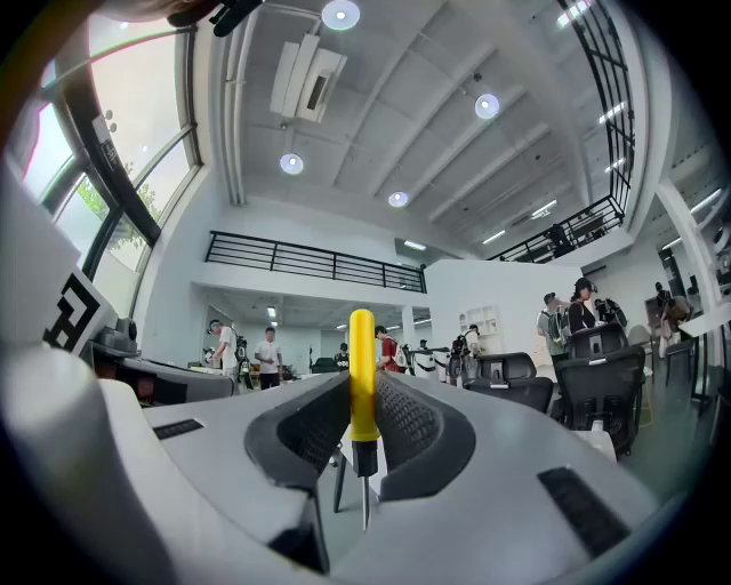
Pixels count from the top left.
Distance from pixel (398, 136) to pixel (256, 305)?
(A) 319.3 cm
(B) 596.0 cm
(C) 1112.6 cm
(B)
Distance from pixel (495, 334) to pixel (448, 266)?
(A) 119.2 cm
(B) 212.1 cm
(B)
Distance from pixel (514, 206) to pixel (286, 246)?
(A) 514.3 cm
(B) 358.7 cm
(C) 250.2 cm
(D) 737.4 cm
(D)
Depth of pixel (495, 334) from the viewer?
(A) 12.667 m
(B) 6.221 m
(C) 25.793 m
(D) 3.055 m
(D)
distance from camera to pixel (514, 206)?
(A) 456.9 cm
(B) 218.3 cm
(A)
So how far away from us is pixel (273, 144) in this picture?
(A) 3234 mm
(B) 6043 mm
(A)
